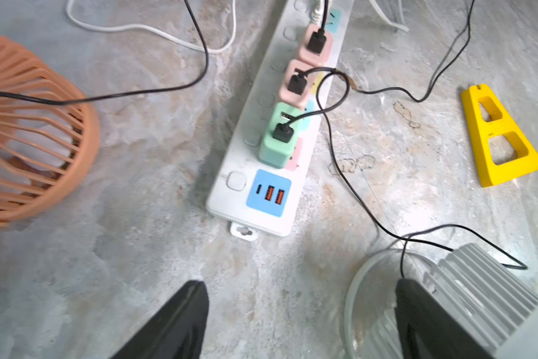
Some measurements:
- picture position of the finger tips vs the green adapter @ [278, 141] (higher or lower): Lower
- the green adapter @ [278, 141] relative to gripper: Left 1 inch, up 0 inches, forward 4 inches
